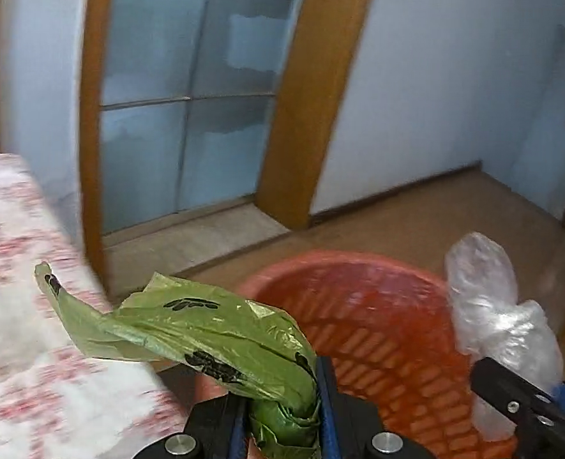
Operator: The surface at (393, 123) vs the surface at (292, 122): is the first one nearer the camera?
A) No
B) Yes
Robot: A) No
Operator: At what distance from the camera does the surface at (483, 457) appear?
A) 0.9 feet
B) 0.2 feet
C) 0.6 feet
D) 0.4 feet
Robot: A) 0.9 feet
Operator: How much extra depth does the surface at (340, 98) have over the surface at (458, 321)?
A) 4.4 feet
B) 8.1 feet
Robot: A) 4.4 feet
